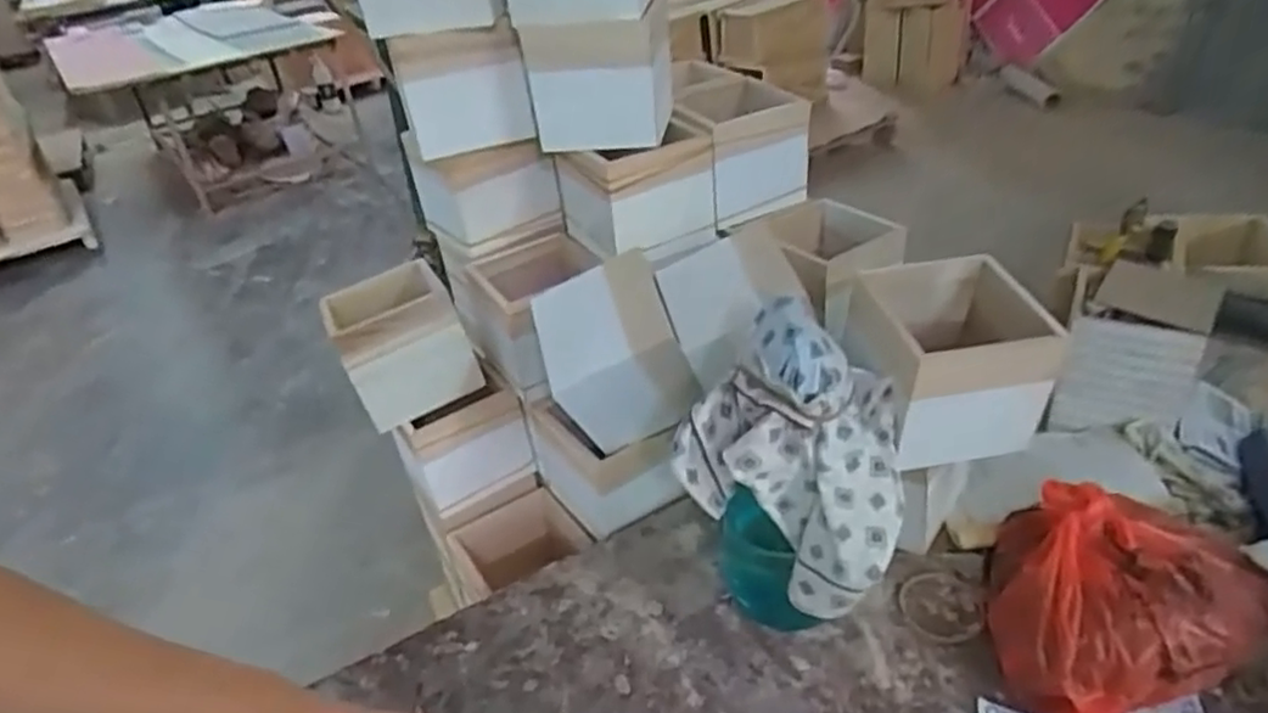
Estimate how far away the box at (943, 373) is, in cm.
64.9
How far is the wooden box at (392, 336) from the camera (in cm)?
84.6
